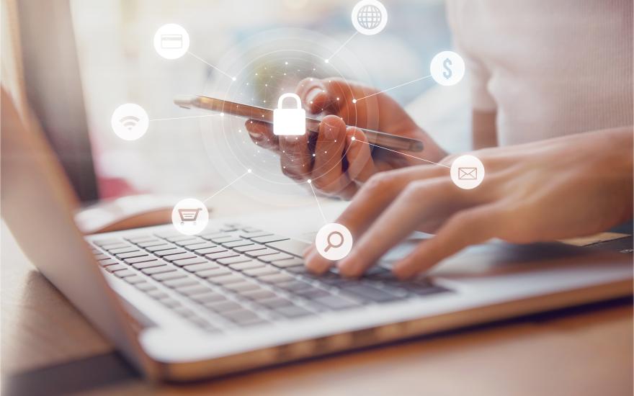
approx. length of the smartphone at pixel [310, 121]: 16.1 cm
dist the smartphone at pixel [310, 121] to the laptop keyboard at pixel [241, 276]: 15.2 cm
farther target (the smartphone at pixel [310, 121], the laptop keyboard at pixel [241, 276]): the smartphone
